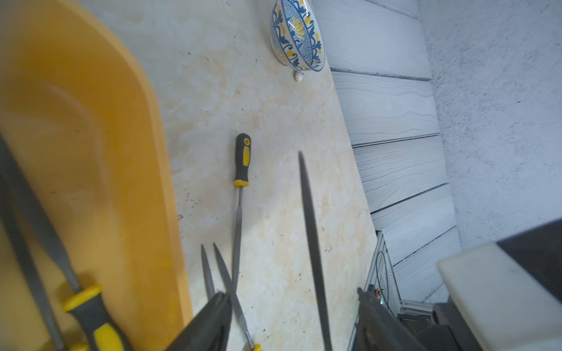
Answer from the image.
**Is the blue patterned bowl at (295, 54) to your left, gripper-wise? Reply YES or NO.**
NO.

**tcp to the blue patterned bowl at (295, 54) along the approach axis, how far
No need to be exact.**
Roughly 29 cm.

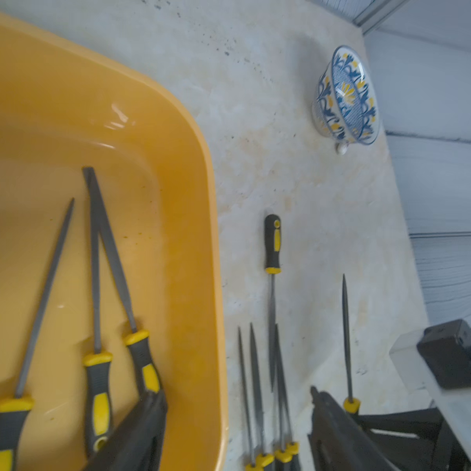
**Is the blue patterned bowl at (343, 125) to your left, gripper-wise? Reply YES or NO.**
NO.

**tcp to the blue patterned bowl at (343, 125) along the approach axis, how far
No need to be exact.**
Roughly 31 cm.

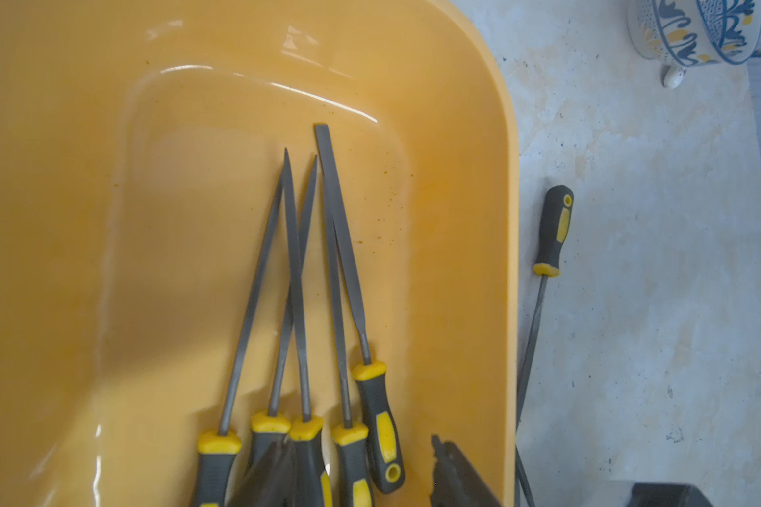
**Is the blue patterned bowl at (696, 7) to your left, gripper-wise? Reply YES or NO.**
NO.

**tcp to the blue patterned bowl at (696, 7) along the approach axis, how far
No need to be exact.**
Roughly 23 cm.

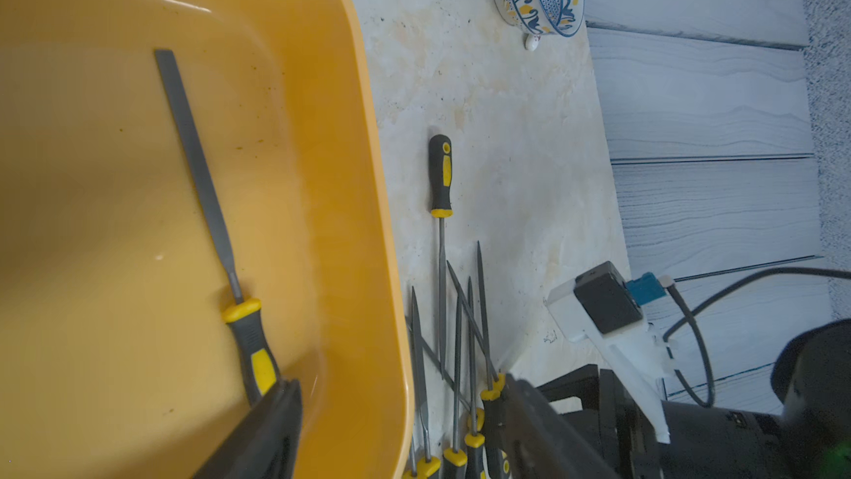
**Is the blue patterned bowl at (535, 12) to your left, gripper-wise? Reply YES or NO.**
NO.

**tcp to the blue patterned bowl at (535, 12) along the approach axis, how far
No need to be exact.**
Roughly 29 cm.

